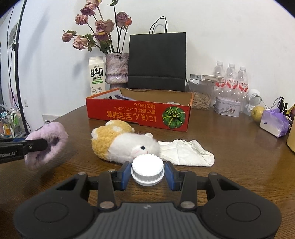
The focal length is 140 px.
- the white cap at (147, 169) z distance from camera: 14 centimetres.
- pixel (64, 93) z distance from camera: 84 centimetres.
- pixel (68, 183) z distance from camera: 7 centimetres.
- pixel (108, 177) z distance from camera: 8 centimetres.
- pixel (90, 146) z distance from camera: 28 centimetres.
- pixel (149, 171) z distance from camera: 13 centimetres.
